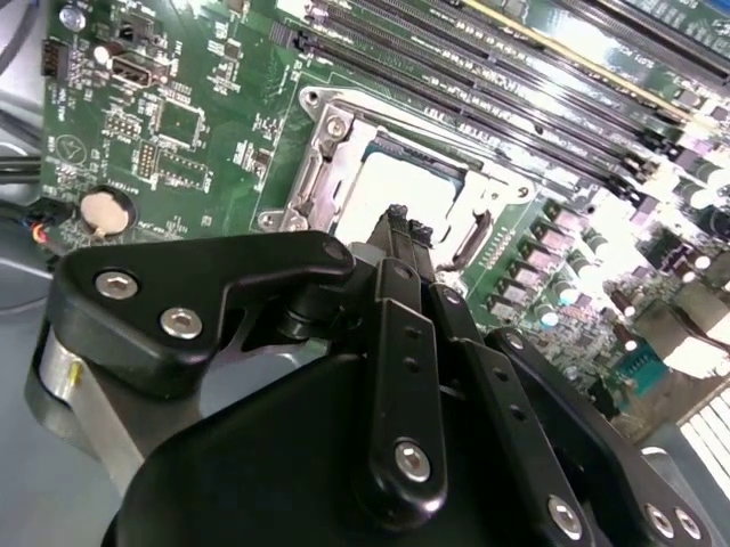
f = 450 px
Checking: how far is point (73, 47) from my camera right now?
16.4cm
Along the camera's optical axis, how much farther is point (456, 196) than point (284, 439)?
11.9cm
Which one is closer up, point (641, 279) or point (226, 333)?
point (226, 333)
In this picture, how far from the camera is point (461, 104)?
17.0cm
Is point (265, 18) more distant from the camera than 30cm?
no
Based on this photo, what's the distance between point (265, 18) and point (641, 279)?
19.7cm
